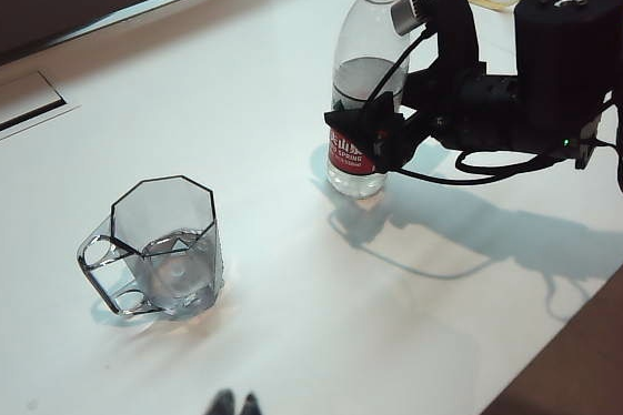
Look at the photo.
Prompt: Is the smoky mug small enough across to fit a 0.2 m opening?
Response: Yep

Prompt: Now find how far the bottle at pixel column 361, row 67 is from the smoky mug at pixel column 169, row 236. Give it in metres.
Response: Roughly 0.220 m

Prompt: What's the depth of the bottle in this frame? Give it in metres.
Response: Roughly 0.411 m

